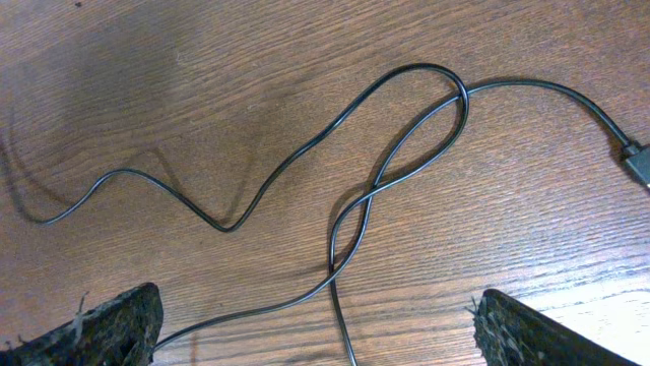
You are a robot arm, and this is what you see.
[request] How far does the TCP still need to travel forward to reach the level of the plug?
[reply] 9.0 cm forward.
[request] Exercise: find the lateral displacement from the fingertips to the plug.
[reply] 16.4 cm to the right to line up with the plug.
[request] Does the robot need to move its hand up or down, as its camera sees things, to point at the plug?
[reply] In the picture, up.
